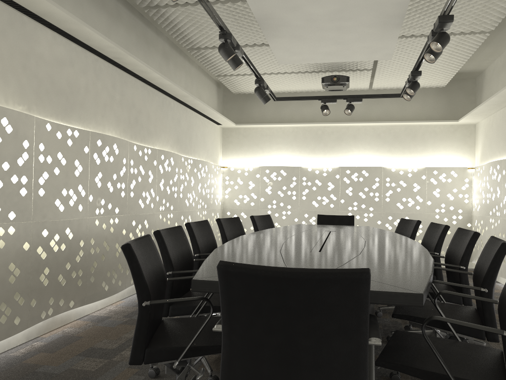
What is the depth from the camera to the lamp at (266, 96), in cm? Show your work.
Opposite edges: (263, 89), (265, 104)
Physical span across the view ≈ 15.0 cm
Span in pixels = √((265 − 263)² + (104 − 89)²) = 15 px
Focal length ≈ 440 px
Depth = focal length × physical span / span in pixels = 440 × 15.0 / 15 = 440.0 cm
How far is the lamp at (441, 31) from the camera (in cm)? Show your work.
Opposite edges: (445, 14), (437, 52)
Physical span across the view ≈ 24.5 cm
Span in pixels = √((445 − 437)² + (52 − 14)²) = 39 px
Depth = focal length × physical span / span in pixels = 440 × 24.5 / 39 = 276.4 cm
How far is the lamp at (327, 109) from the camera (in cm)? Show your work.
Opposite edges: (327, 98), (327, 115)
Physical span across the view ≈ 19.2 cm
Span in pixels = 115 − 98 = 17 px
Depth = focal length × physical span / span in pixels = 440 × 19.2 / 17 = 496.9 cm
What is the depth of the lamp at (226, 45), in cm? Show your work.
Opposite edges: (222, 29), (227, 61)
Physical span across the view ≈ 23.0 cm
Span in pixels = √((227 − 222)² + (61 − 29)²) = 32 px
Depth = focal length × physical span / span in pixels = 440 × 23.0 / 32 = 316.2 cm
